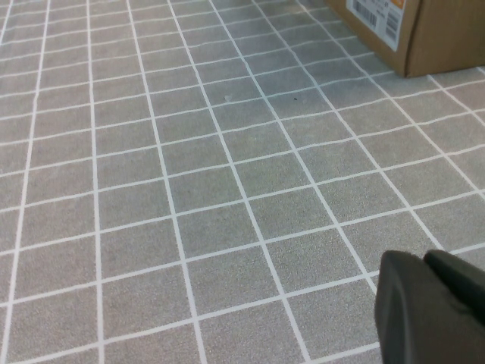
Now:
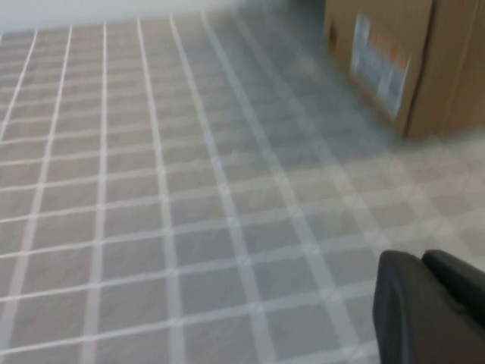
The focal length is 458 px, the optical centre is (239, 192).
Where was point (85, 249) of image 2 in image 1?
[83, 198]
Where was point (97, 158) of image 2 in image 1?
[87, 110]
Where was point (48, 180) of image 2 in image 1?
[36, 135]
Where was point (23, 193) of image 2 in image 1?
[14, 148]
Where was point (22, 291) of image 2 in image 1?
[21, 242]
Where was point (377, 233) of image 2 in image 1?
[376, 172]
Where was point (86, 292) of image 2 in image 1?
[87, 240]
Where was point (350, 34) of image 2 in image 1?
out of view
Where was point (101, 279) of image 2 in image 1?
[102, 226]
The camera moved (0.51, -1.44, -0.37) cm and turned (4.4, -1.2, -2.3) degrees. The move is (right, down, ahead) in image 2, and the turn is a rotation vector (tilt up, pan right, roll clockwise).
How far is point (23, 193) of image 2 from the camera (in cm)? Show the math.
In image 1: (14, 148)
Lens distortion: small
With the camera's turn undone = (14, 148) rotated by (-4.4, 1.2, 2.3) degrees = (28, 175)
Parallax in y = 175 - 193 = -18 px
Pixels from centre = 175 - 192 = -17 px
Depth = (focal length * move down - pixels from centre * move ahead) / parallax = (458 * (-1.44) - (-17) * (-0.37)) / (-18) = (-659.52 - 6.29) / (-18) = -665.81 / (-18) = 37.0 cm
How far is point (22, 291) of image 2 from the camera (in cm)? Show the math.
In image 1: (21, 242)
Lens distortion: small
With the camera's turn undone = (21, 242) rotated by (-4.4, 1.2, 2.3) degrees = (28, 269)
Parallax in y = 269 - 291 = -22 px
Pixels from centre = 269 - 192 = 77 px
Depth = (focal length * move down - pixels from centre * move ahead) / parallax = (458 * (-1.44) - 77 * (-0.37)) / (-22) = (-659.52 - (-28.49)) / (-22) = -631.03 / (-22) = 28.7 cm
